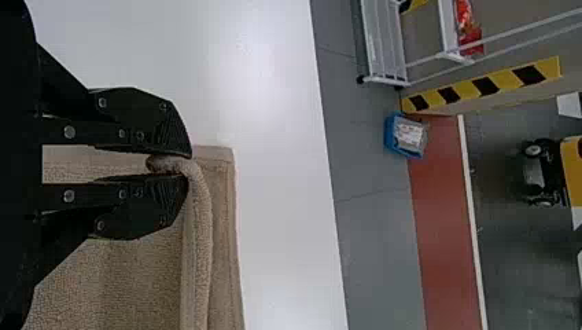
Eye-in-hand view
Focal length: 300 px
Need depth of the spot at (308, 84) from the camera.
Options: 0.7 m | 0.4 m
0.4 m

I'd like the distance from the camera to the spot at (258, 246).
Options: 0.6 m | 0.3 m
0.3 m

Does the spot at (404, 250) or the spot at (559, 54) sit farther from the camera?
Options: the spot at (559, 54) | the spot at (404, 250)
the spot at (404, 250)

From the camera, how far is the spot at (372, 157)?
Options: 1.7 m | 1.0 m
1.7 m

What's the camera depth reading for the spot at (397, 194)?
Options: 0.9 m | 3.9 m | 1.9 m | 0.4 m
1.9 m

